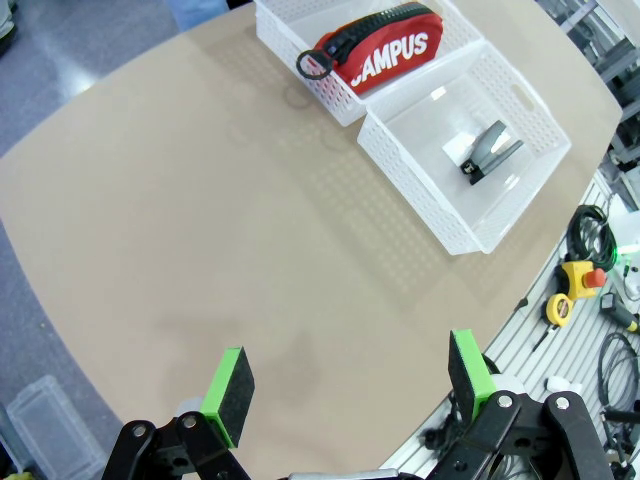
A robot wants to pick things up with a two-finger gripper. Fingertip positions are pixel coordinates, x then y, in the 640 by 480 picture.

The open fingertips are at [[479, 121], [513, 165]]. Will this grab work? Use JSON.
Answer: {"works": true}

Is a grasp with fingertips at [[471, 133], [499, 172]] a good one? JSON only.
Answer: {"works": true}

